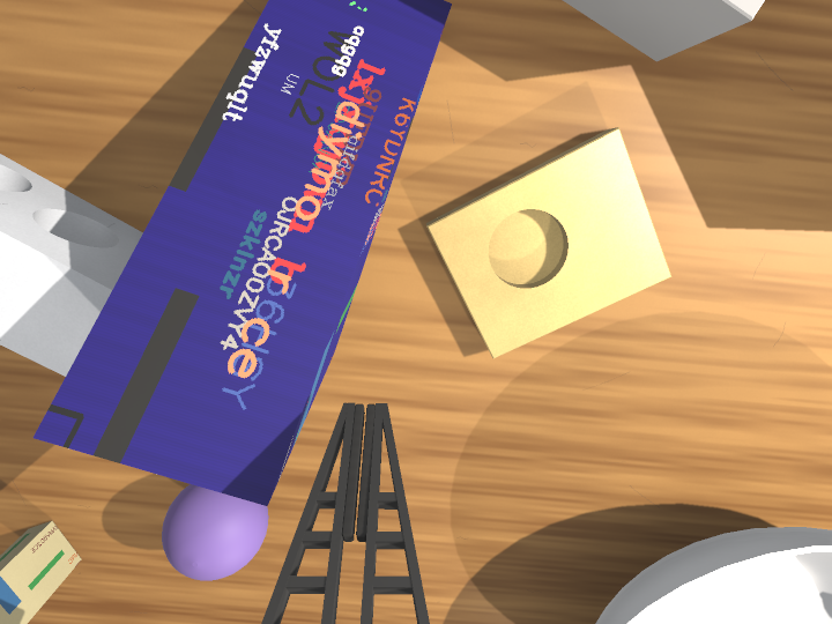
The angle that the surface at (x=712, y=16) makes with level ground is 90 degrees.
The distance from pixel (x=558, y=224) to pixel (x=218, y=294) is 13 centimetres.
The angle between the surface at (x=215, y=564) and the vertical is 69 degrees.
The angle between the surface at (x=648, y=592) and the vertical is 23 degrees.
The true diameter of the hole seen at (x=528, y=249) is 3 centimetres.
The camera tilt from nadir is 18 degrees.
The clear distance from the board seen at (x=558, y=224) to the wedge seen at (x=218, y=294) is 2 centimetres.
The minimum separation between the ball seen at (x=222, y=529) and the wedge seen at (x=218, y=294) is 6 centimetres.
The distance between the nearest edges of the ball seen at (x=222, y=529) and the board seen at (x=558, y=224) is 12 centimetres.
